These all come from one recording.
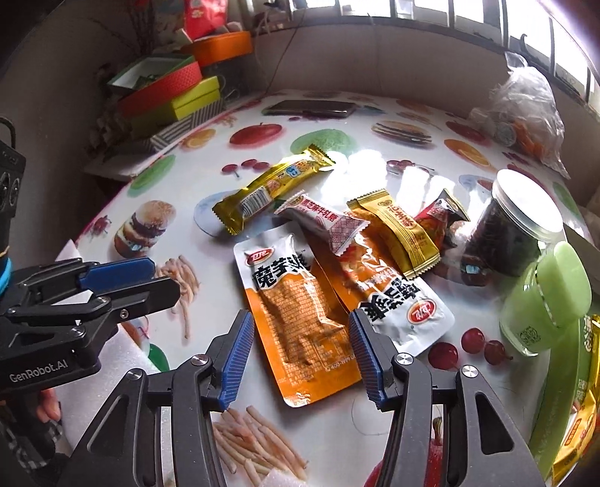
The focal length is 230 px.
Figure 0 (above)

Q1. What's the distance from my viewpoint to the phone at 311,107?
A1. Looks like 355 mm.

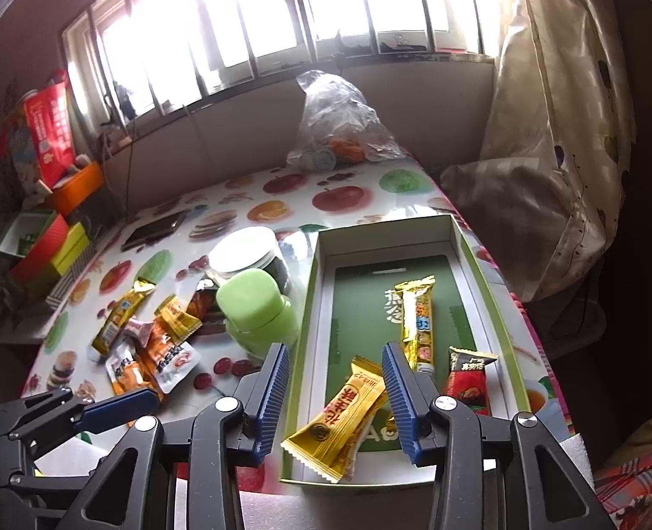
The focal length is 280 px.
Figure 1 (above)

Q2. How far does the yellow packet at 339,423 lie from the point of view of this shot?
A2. It's 141 mm away.

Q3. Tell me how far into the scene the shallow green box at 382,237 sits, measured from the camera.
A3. Its depth is about 299 mm.

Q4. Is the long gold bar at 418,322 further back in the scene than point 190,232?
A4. no

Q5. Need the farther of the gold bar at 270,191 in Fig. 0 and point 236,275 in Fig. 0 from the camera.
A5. The gold bar at 270,191 in Fig. 0 is the more distant one.

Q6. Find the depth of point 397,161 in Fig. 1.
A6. The depth is 505 mm.

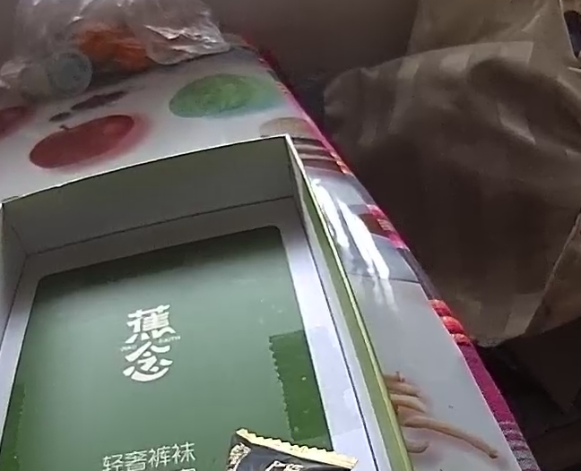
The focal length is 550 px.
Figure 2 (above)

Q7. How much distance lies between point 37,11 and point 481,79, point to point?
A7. About 423 mm apart.

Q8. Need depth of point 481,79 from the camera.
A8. Estimated at 517 mm.

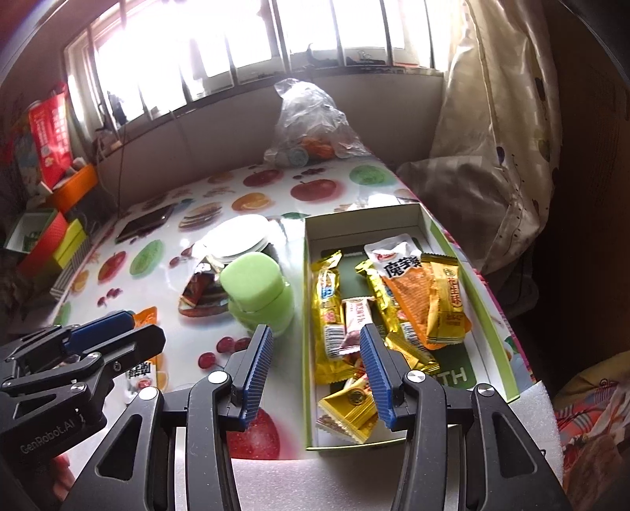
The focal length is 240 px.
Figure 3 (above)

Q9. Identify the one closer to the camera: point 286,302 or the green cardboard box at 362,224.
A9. Point 286,302.

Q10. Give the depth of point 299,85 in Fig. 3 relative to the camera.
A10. That's 385 mm.

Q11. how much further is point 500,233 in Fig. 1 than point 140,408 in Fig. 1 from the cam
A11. About 376 mm further away.

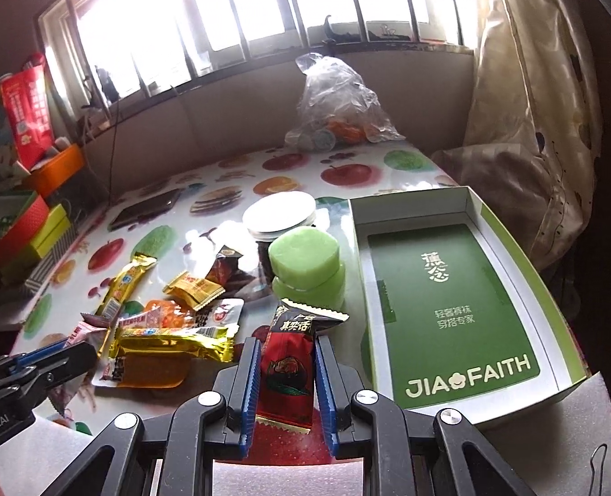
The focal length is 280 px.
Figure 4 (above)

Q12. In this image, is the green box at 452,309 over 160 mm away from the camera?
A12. yes

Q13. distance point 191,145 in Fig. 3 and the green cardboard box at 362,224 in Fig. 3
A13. Best guess: 557 mm.

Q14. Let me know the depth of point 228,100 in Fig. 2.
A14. That's 409 mm.

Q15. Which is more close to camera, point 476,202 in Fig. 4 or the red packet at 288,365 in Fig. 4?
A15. The red packet at 288,365 in Fig. 4 sits closer.

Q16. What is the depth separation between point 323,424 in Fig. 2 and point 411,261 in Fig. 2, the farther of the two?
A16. Just about 75 mm.

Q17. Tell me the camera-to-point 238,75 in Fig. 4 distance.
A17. Depth: 553 mm.

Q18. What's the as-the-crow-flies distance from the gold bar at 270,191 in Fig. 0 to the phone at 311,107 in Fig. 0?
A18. Estimated: 272 mm.

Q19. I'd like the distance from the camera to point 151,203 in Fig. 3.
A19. It's about 561 mm away.

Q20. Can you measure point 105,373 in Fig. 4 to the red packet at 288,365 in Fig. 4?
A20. About 226 mm apart.

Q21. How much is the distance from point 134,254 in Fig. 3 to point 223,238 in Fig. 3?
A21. About 288 mm apart.

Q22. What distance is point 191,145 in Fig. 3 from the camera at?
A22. I'd say 551 mm.

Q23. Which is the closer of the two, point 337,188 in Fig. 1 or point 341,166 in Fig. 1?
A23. Going with point 337,188 in Fig. 1.

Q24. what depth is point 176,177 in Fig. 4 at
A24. 625 mm.

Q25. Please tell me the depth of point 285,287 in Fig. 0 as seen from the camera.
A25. It's 142 mm away.

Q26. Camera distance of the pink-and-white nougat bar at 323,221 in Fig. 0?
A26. Looks like 158 mm.

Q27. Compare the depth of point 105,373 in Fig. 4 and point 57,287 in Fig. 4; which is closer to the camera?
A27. Point 105,373 in Fig. 4 is nearer the lens.

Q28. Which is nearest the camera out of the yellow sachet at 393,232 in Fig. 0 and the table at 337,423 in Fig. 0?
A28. That would be the table.

